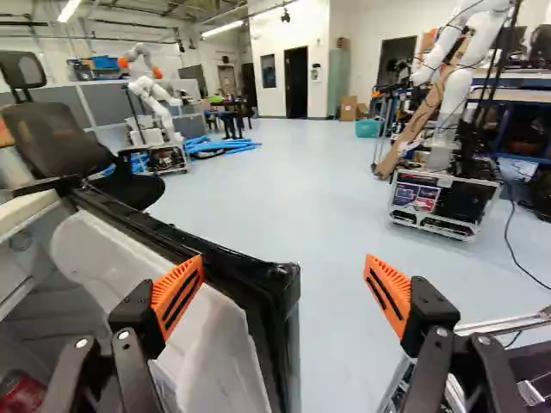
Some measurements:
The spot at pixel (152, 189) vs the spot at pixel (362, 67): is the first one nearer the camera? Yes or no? yes
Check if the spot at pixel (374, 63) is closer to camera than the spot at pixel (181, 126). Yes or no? no
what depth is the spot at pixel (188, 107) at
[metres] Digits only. 3.67
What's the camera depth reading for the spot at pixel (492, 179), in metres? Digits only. 1.16
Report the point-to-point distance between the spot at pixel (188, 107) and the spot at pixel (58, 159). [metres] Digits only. 3.03
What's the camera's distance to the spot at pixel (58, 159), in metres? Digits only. 1.14
